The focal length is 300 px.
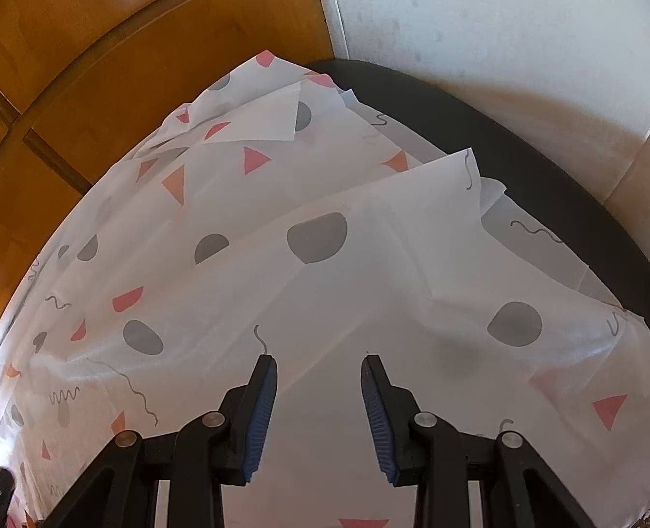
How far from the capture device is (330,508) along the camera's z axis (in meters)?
0.126

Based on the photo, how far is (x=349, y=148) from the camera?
23.4 centimetres

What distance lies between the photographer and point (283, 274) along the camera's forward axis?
0.151 metres

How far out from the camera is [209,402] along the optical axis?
16.5cm

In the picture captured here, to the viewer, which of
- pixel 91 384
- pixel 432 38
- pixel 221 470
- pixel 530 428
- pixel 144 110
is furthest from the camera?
pixel 144 110

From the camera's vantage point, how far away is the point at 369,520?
11.8cm

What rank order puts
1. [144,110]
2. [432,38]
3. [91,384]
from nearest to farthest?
[91,384] → [432,38] → [144,110]

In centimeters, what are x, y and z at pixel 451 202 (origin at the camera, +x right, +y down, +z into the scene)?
(6.9, -3.4, 15.0)

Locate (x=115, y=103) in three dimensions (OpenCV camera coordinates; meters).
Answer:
(-0.229, -0.183, 0.234)

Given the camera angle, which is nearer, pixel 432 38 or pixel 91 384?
pixel 91 384

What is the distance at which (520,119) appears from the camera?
0.221 meters

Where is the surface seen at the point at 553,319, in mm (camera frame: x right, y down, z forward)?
(117, 26, 117)

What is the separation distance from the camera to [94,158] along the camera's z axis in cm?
25.6

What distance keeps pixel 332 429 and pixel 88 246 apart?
253mm

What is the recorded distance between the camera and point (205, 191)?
0.232 meters

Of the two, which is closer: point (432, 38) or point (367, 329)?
point (367, 329)

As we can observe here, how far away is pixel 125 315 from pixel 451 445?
0.198 m

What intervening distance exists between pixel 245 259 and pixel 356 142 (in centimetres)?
14.9

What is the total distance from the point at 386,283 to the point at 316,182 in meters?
0.111

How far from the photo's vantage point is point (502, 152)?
8.44 inches

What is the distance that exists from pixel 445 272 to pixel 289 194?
0.135m

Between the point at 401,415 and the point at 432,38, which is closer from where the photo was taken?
the point at 401,415

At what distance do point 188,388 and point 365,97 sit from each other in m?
0.302
